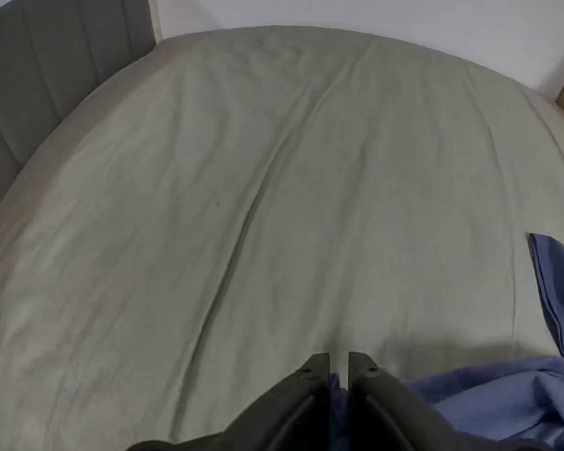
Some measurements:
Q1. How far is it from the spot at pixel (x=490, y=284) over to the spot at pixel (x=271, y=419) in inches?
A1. roughly 8.7 in

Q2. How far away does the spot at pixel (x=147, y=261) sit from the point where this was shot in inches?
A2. roughly 8.4 in

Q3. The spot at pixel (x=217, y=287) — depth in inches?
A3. roughly 7.7 in

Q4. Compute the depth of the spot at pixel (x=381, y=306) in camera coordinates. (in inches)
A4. roughly 7.0 in

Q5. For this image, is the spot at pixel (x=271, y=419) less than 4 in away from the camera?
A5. yep

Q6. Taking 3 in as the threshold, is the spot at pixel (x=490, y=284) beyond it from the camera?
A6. yep

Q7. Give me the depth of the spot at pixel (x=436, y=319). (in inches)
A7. roughly 6.5 in

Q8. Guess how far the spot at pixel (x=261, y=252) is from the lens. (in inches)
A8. roughly 8.3 in

